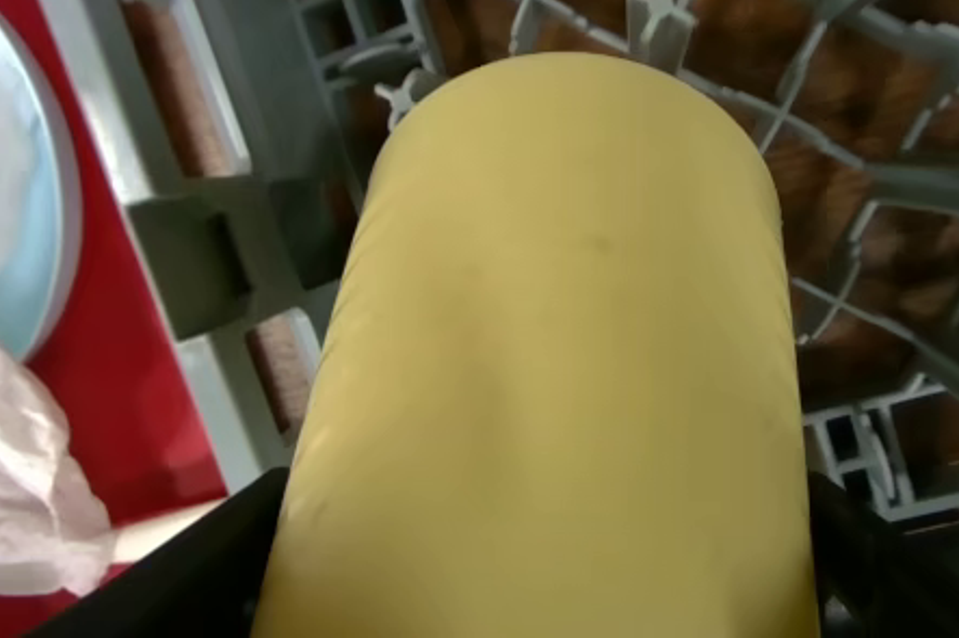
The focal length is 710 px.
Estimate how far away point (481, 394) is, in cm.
6.9
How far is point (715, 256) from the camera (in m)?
0.08
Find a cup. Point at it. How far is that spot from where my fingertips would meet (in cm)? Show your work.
Where the fingertips would meet: at (541, 504), depth ≈ 9.5 cm
Cup: at (550, 357), depth ≈ 7.1 cm
Ahead = object depth - fingertip depth = 7.1 - 9.5 = -2.4 cm
Right of the fingertips ≈ 0.1 cm
Down from the fingertips ≈ -2.4 cm
Total distance = √(ahead² + right² + down²) = √((-2.4)² + 0.1² + (-2.4)²) = 3.4 cm
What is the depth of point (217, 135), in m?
0.17
